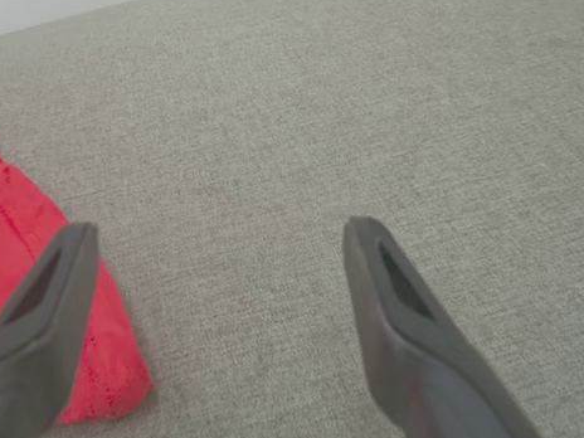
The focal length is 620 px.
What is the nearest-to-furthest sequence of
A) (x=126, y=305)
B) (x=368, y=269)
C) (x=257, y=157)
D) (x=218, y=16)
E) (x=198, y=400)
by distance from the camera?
(x=368, y=269) < (x=198, y=400) < (x=126, y=305) < (x=257, y=157) < (x=218, y=16)

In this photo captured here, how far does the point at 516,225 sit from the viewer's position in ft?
0.674

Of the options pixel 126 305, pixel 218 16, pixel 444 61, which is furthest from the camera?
pixel 218 16

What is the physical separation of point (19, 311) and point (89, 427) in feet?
0.300

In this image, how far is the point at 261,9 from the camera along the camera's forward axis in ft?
1.200

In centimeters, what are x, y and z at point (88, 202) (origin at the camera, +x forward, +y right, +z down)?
(23.2, -7.8, -0.7)

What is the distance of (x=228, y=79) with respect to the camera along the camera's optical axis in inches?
11.57

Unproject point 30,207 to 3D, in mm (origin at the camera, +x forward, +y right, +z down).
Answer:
(225, -98, -5)

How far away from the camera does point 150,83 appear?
30.2cm

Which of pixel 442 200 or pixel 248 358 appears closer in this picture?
pixel 248 358

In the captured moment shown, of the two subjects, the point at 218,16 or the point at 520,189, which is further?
the point at 218,16

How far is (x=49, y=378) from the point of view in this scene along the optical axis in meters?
0.083

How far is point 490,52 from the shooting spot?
290 mm

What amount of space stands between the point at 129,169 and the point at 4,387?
0.179 m

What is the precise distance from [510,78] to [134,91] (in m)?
0.173

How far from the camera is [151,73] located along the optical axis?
0.309 m

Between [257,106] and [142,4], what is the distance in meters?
0.194

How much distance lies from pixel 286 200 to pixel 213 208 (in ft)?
0.088

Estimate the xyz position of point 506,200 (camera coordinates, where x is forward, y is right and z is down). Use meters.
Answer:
(0.214, 0.073, -0.006)

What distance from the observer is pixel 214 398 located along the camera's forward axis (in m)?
0.169

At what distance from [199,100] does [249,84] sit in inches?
0.98

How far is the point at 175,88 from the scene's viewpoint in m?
0.294

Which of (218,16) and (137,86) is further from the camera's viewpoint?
(218,16)
